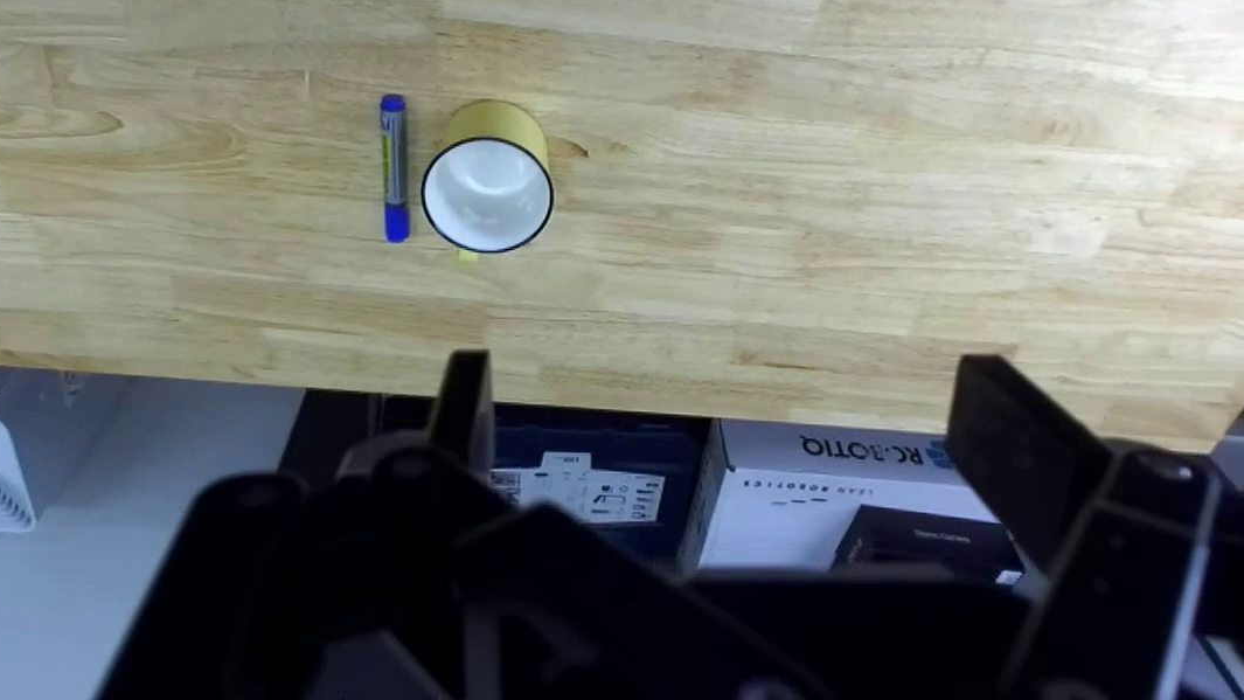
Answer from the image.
Question: Before I pick it up, is the cup wider than 8 in? True or false?
Answer: false

Question: Find the distance between the cup and the camera.
Answer: 25.9 in

